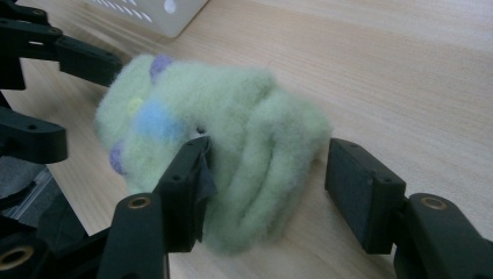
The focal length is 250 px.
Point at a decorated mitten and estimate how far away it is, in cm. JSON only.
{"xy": [173, 101], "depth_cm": 9.5}
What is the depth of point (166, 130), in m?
0.09
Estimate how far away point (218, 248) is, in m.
0.09
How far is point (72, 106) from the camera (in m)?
0.22
